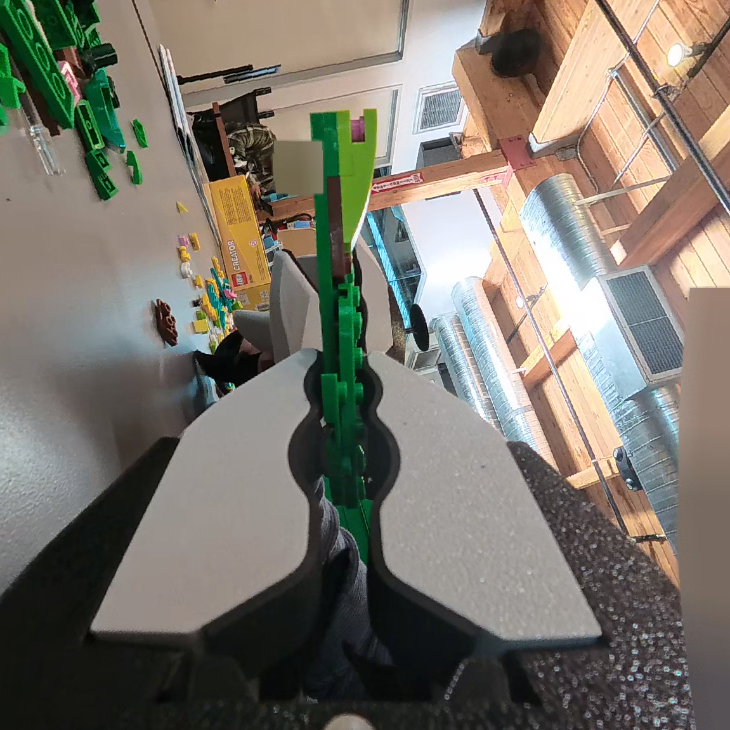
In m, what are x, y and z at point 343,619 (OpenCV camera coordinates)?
(-0.017, 0.187, 0.362)

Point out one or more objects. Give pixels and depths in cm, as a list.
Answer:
- green plate assembly (340, 311): 11.4 cm

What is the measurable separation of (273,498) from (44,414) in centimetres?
5.9

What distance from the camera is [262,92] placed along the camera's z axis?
4225 mm

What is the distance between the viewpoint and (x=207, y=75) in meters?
2.744

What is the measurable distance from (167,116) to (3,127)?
1.443 feet

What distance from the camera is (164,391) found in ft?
0.679

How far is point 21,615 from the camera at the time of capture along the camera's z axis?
0.061m

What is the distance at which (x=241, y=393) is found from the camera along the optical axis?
0.105 m

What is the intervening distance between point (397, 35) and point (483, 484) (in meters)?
5.278

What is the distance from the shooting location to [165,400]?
0.207 m

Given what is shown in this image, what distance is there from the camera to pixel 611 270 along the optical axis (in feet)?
10.479

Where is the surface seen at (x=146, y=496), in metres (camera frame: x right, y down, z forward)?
(-0.036, 0.021, 0.080)

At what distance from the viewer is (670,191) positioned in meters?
3.041
